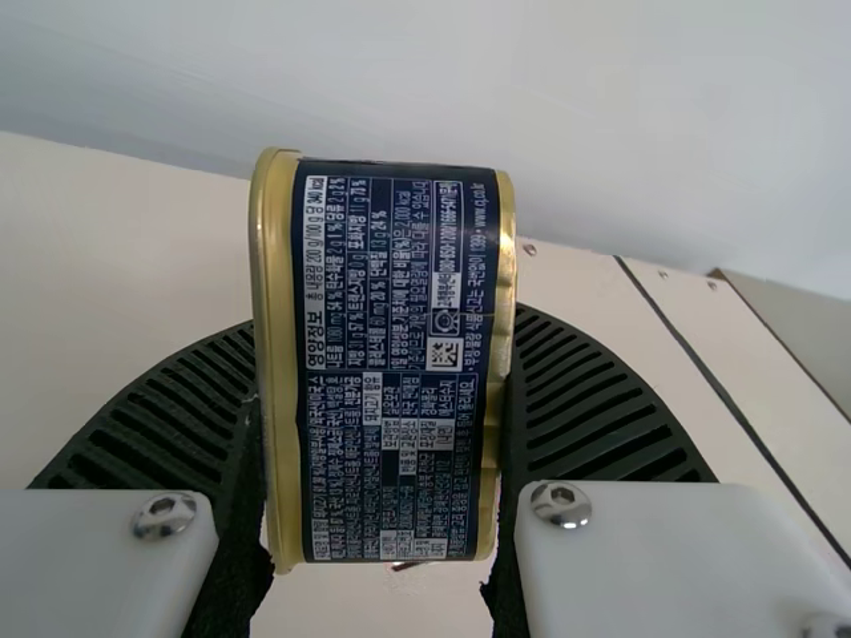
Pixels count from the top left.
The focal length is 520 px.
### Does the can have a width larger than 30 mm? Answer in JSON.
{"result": true}

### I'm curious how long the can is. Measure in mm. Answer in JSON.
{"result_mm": 81}

